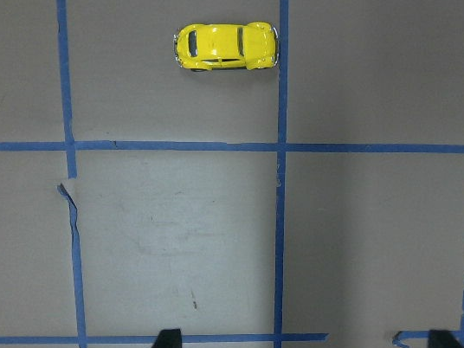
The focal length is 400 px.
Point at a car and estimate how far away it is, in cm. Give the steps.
Position in the image: (209, 47)
Opposite edges: (174, 48), (278, 45)
Size in the image = √((278 - 174)² + (48 - 45)²) = 104 px
True size ≈ 11.2 cm
Distance = focal length × true size / size in the image = 400 × 11.2 / 104 = 43.1 cm
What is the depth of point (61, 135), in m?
0.46
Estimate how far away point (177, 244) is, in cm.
48.4
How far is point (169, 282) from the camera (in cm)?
49.1
